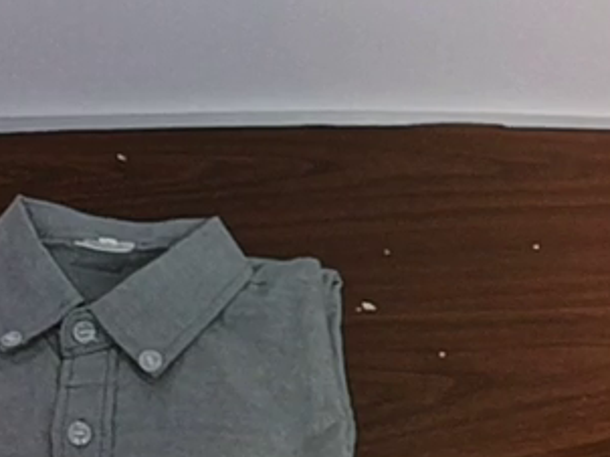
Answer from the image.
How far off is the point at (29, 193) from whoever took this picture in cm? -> 46.1
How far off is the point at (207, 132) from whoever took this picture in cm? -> 51.9
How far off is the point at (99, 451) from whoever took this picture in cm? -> 30.4
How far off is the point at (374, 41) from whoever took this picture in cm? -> 51.6
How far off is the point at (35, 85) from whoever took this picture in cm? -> 50.9
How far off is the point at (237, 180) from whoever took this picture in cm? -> 48.7
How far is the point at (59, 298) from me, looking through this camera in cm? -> 35.2
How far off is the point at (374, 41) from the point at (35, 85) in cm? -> 27.3
